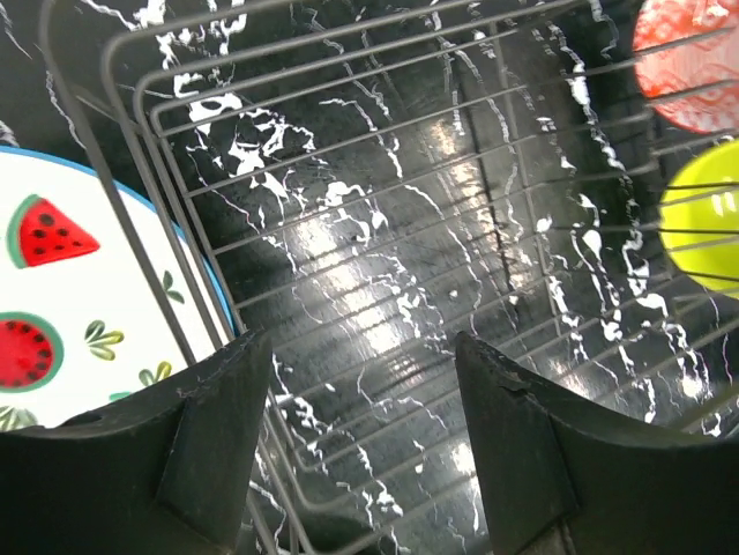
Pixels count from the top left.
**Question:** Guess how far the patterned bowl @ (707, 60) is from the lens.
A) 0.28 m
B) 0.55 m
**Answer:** A)

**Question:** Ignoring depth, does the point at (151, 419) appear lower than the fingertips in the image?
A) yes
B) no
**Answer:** A)

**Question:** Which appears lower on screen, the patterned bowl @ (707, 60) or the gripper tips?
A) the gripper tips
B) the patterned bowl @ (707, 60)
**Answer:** A)

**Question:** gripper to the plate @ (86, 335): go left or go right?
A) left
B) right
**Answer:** A)

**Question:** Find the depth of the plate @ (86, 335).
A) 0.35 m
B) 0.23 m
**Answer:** B)

